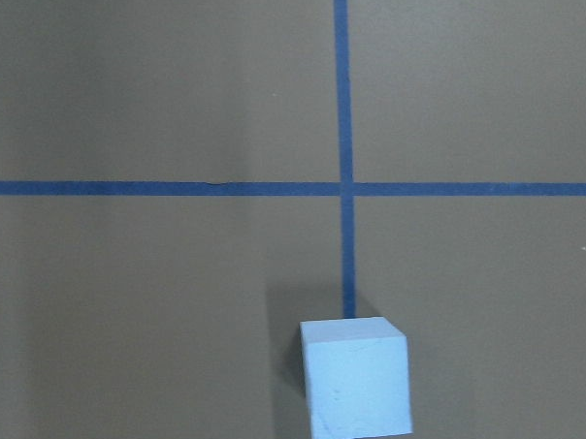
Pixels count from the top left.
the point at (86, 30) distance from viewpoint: 32.1 cm.
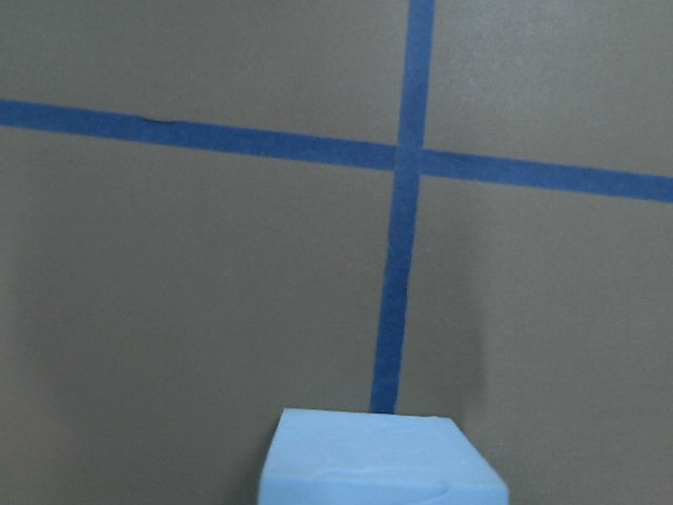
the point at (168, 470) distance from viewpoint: 17.7 cm.
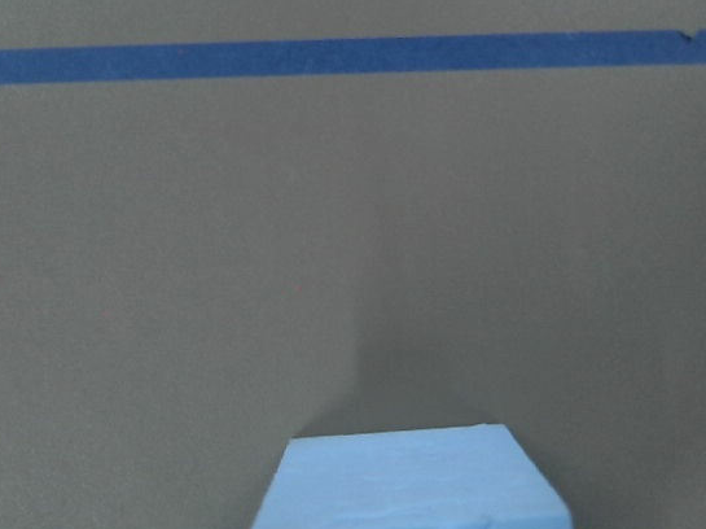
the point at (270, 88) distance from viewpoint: 17.3 cm.
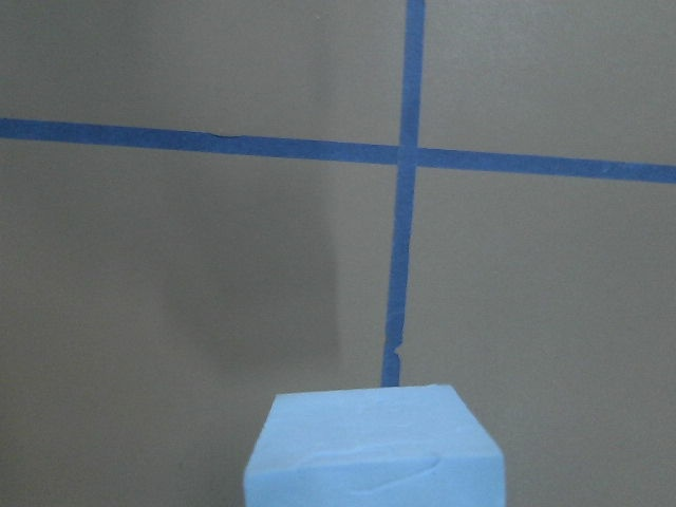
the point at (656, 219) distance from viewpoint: 27.0 cm.
